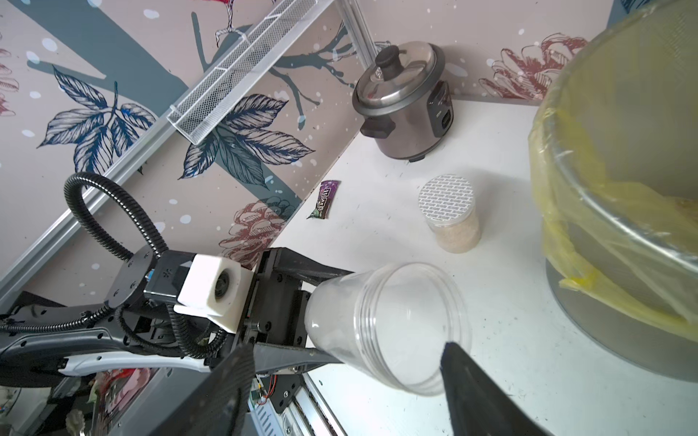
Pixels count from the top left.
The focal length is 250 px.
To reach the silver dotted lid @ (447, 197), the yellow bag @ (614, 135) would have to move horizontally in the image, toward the left.
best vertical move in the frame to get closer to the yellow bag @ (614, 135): up
